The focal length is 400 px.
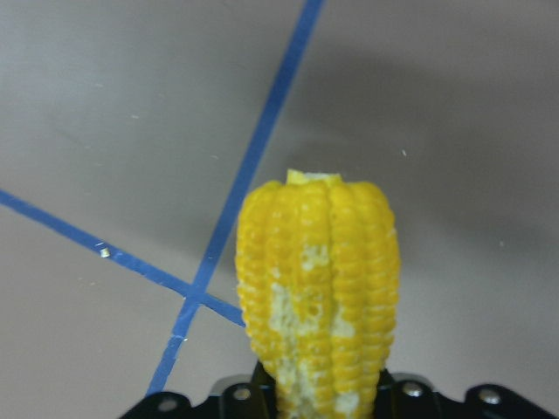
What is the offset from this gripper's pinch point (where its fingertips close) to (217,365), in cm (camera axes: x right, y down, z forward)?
(-5.5, 4.3, 10.3)

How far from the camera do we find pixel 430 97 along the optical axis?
22.3cm

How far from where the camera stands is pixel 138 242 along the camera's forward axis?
0.26m

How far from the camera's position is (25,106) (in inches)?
10.37

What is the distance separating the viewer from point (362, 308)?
11.7cm

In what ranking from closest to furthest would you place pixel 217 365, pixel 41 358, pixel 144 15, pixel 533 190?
pixel 533 190 → pixel 144 15 → pixel 217 365 → pixel 41 358

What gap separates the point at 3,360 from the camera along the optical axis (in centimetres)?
29.0

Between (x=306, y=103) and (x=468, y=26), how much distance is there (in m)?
0.10

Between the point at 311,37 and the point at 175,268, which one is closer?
the point at 311,37

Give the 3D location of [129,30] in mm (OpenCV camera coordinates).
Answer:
(-92, -110, 246)

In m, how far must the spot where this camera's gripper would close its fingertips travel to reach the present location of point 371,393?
0.04

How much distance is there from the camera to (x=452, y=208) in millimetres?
228

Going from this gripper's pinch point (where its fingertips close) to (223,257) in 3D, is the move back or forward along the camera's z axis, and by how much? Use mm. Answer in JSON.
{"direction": "forward", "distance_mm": 94}

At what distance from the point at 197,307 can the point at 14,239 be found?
137 millimetres

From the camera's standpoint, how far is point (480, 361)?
235mm

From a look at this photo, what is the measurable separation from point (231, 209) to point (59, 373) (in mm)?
174

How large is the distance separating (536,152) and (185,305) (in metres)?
0.22

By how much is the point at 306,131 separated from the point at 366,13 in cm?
7.1

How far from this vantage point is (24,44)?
0.847 ft

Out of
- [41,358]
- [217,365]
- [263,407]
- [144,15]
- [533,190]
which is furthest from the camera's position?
[41,358]

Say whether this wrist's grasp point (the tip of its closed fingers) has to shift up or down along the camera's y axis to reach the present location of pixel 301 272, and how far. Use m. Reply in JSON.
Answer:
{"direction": "up", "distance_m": 0.040}

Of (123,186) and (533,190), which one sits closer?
(533,190)

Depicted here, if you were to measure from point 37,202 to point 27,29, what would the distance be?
0.11 metres

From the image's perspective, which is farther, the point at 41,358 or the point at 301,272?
the point at 41,358

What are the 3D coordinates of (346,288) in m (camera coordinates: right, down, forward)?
(0.018, 0.022, 0.115)

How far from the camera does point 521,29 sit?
0.21 m

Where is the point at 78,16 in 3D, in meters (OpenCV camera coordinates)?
(-0.126, -0.121, 0.250)
